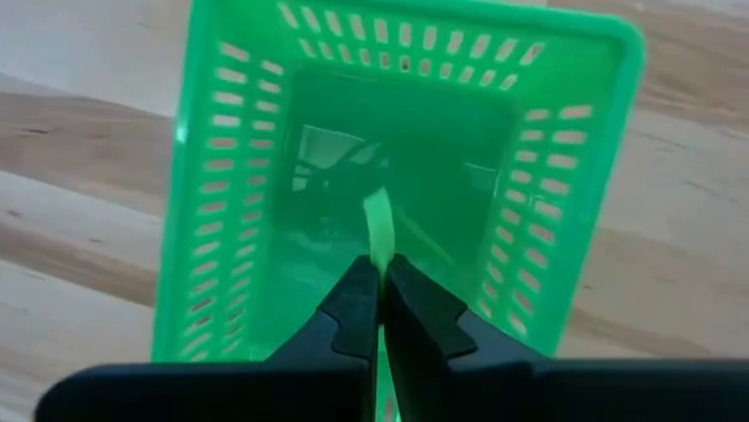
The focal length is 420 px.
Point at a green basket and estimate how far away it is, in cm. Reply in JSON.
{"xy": [446, 98], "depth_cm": 15.4}
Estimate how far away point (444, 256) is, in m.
0.163
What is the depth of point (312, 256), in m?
0.172
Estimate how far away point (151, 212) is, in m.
0.185
